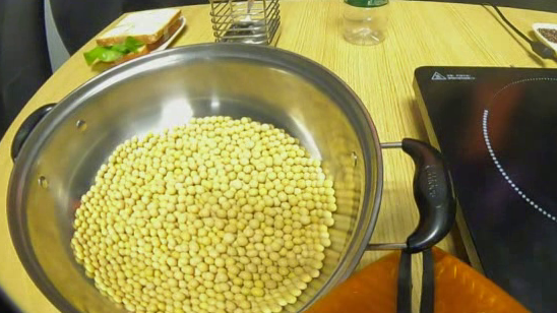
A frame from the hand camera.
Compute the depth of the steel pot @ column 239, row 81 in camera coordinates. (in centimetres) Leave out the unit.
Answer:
28.1
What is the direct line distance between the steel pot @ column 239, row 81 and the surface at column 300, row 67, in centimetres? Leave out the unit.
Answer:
6.6
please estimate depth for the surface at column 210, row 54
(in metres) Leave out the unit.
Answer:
0.277
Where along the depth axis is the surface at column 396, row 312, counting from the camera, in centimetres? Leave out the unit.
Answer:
9.2
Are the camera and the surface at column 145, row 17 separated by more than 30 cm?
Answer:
yes
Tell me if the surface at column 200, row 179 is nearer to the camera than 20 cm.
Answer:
no
